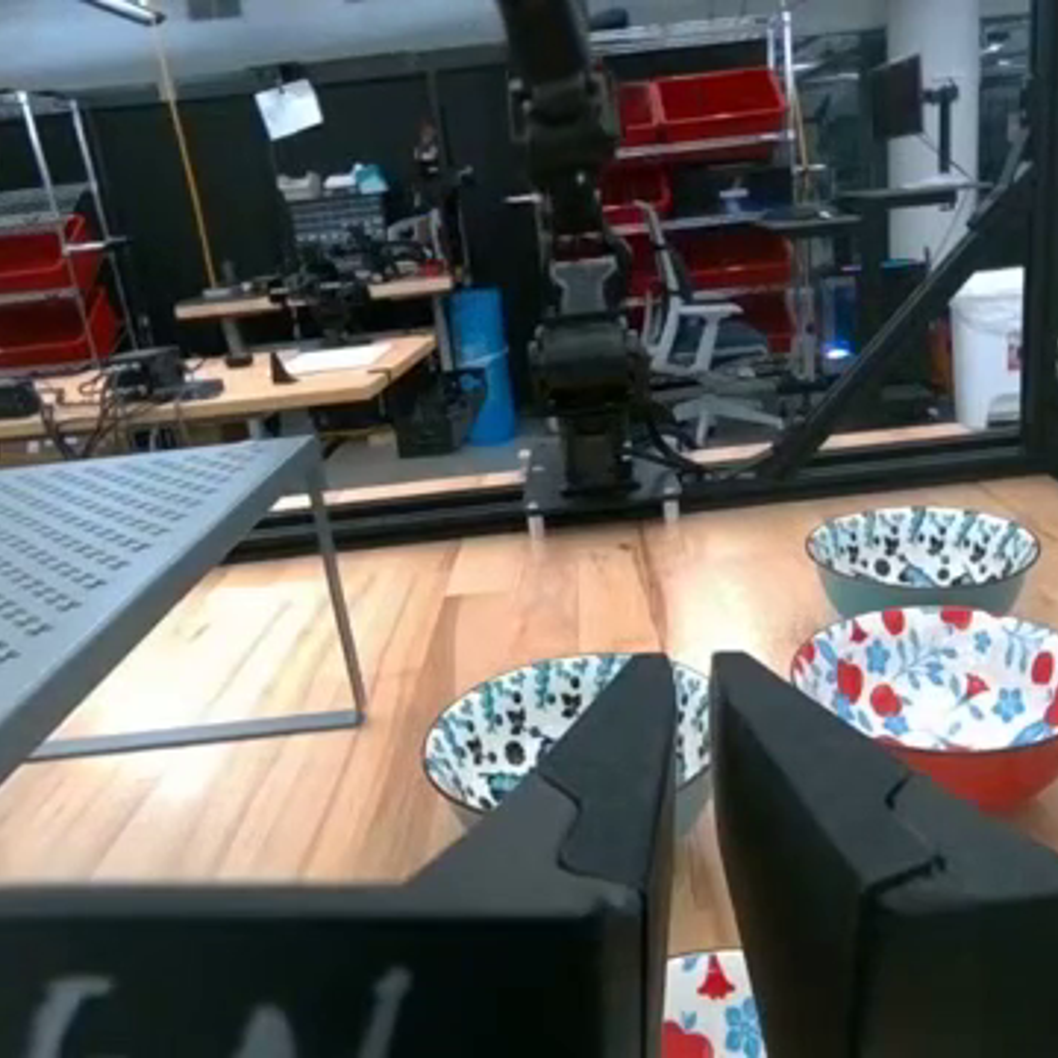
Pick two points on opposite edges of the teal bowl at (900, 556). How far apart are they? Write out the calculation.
Actual size: about 11.3 cm
Opposite edges: (815, 562), (1039, 558)
Size in pixels = sqrt((1039 - 815)^2 + (562 - 558)^2) = 224 px
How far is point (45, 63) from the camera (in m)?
4.596
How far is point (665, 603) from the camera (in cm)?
60.5
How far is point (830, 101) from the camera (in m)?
4.254
